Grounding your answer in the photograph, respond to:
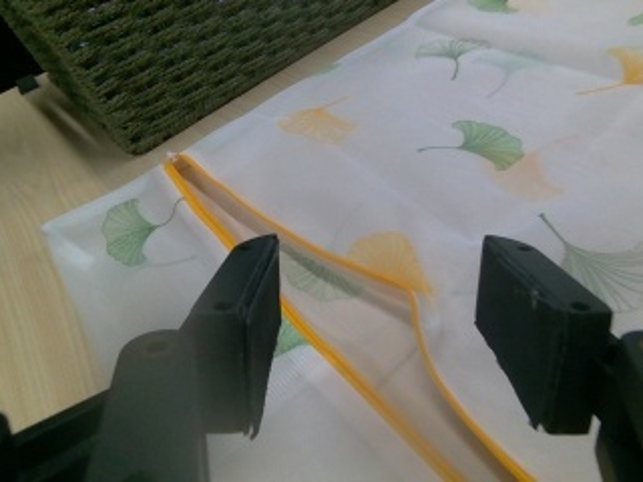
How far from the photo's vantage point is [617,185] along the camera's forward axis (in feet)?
0.69

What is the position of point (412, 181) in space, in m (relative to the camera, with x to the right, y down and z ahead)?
(0.052, -0.034, 0.245)

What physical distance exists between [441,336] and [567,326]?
113 millimetres

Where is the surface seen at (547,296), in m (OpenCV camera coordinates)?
(0.039, 0.010, 0.074)

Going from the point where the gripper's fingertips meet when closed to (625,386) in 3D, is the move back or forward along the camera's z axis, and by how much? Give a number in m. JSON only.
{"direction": "back", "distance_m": 0.051}

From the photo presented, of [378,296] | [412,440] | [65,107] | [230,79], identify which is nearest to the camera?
[412,440]

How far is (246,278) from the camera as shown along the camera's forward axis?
0.09 metres

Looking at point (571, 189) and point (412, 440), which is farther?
point (571, 189)

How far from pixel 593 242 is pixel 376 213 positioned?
0.10m

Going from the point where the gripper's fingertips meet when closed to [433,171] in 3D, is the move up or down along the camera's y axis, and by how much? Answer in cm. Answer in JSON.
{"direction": "up", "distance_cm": 4.8}

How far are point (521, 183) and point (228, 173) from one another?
0.574 ft

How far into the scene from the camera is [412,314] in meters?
0.19

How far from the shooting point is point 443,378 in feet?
0.55

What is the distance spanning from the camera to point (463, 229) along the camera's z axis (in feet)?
0.70

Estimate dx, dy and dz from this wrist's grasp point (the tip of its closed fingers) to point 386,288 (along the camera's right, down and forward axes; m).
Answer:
(0.017, 0.013, 0.089)

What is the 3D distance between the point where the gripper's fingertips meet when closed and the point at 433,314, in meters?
0.09

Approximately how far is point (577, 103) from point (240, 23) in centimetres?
24.6

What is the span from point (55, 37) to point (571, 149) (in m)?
0.31

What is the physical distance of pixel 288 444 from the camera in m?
0.16

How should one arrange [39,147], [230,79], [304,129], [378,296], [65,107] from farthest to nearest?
[65,107] → [39,147] → [230,79] → [304,129] → [378,296]

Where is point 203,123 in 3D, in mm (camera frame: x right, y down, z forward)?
(-92, -93, 348)

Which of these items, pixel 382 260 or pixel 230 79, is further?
pixel 230 79

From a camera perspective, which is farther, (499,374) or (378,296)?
(378,296)

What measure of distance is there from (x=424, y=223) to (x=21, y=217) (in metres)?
0.28

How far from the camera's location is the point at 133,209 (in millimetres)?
288

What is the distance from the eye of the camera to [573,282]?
77 mm

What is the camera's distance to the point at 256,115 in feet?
1.08
